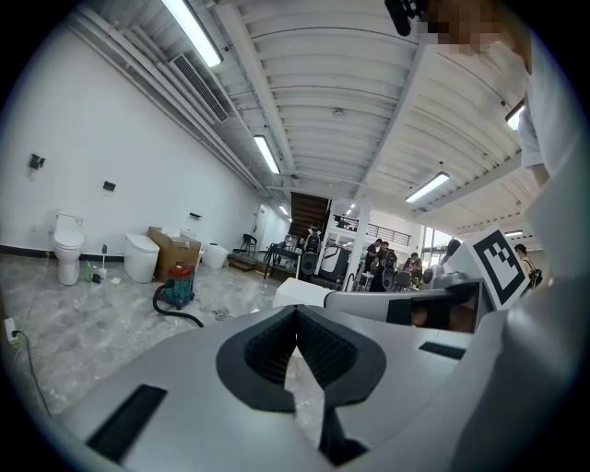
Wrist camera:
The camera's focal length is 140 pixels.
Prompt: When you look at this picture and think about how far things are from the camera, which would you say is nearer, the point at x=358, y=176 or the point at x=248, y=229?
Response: The point at x=358, y=176.

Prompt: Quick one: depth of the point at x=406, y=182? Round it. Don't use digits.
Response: Two hundred thirty-seven centimetres.

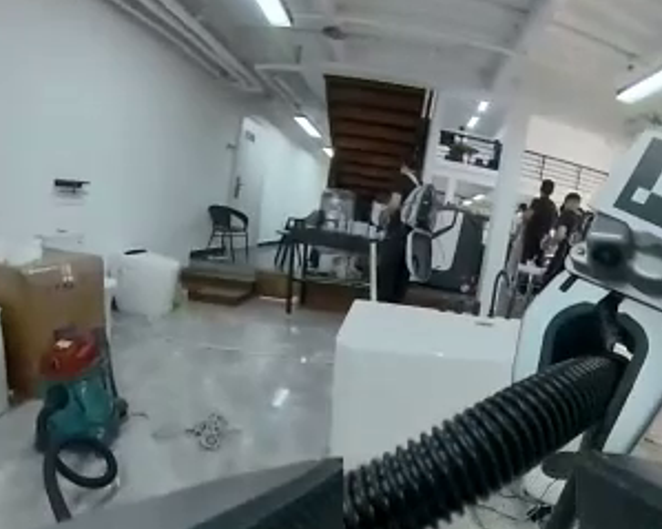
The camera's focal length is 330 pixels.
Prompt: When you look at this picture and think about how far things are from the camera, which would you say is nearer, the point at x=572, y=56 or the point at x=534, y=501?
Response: The point at x=534, y=501.

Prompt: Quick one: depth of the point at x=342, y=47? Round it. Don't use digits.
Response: Three hundred thirty-three centimetres.

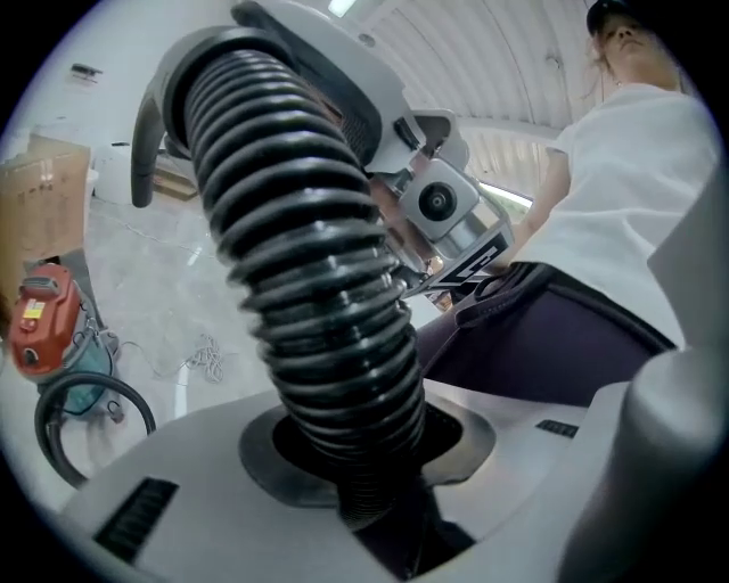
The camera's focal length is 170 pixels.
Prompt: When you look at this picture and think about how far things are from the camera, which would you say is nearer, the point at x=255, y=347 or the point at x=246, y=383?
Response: The point at x=246, y=383.

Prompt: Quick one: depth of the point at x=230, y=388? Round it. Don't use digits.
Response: Sixty-one centimetres.

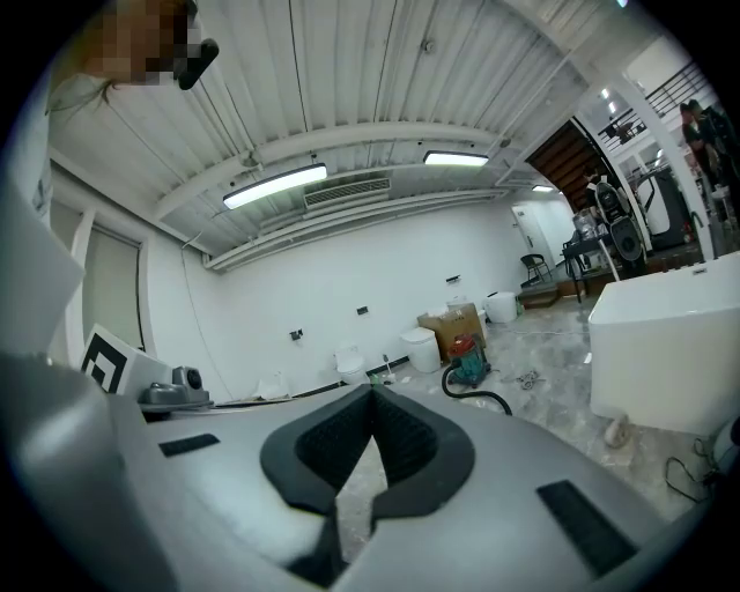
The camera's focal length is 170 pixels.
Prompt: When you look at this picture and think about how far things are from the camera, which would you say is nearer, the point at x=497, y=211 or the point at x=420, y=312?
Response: The point at x=420, y=312.

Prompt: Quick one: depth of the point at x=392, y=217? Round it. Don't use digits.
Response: Three hundred one centimetres.

